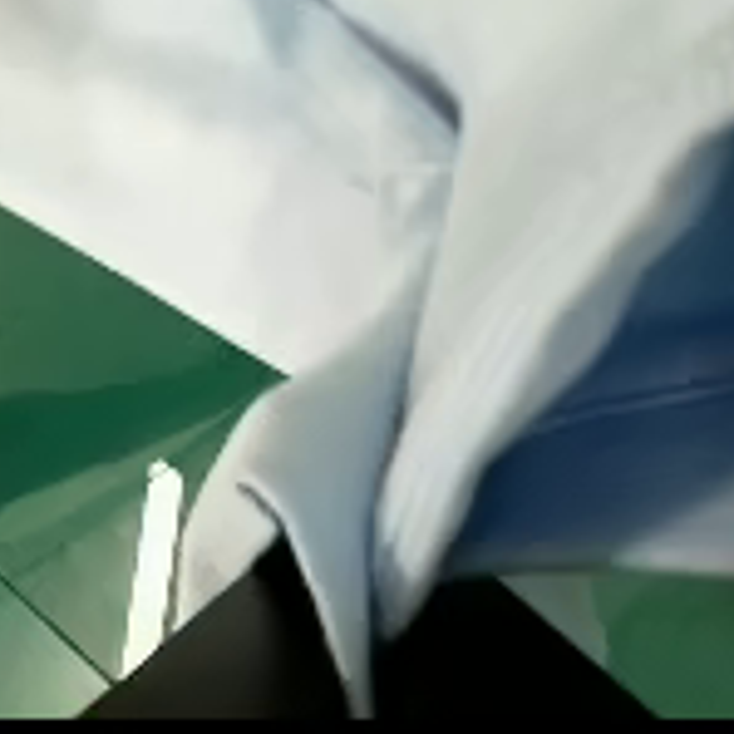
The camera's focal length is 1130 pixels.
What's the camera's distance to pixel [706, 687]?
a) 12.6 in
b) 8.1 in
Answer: a
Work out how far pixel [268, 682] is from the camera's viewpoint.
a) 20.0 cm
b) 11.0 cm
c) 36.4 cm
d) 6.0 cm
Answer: b
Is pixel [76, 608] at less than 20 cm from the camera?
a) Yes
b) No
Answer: b
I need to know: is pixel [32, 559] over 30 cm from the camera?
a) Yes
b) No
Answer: a
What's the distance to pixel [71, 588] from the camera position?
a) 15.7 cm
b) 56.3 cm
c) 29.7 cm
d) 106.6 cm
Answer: b
